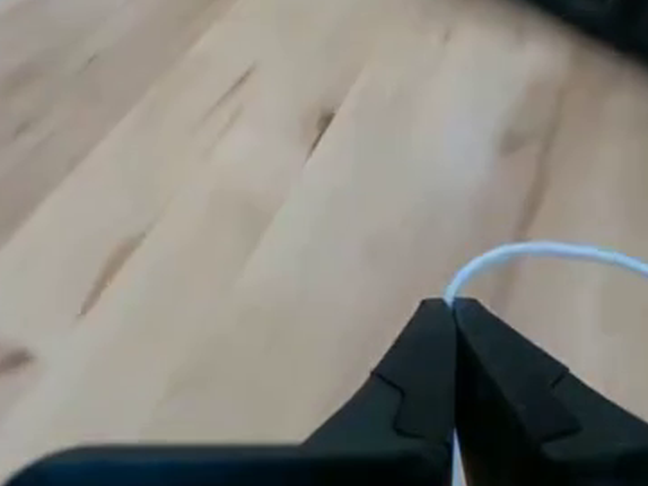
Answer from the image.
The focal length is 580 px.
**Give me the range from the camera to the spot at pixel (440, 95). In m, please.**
0.36 m.

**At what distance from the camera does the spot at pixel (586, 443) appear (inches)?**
2 in.

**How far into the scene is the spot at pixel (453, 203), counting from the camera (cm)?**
32 cm.

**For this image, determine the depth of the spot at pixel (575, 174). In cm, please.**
35 cm.

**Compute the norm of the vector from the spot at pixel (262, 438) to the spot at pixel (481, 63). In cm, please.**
29 cm.

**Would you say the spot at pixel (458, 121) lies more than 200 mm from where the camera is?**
Yes.

